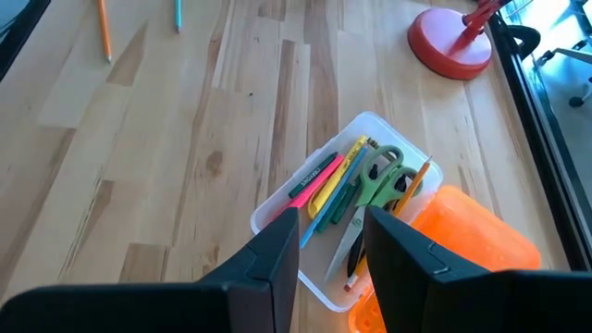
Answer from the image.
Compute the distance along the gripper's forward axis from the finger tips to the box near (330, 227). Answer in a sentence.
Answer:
The forward offset of the box near (330, 227) from the gripper's fingertips along the gripper's axis is 0.201m.
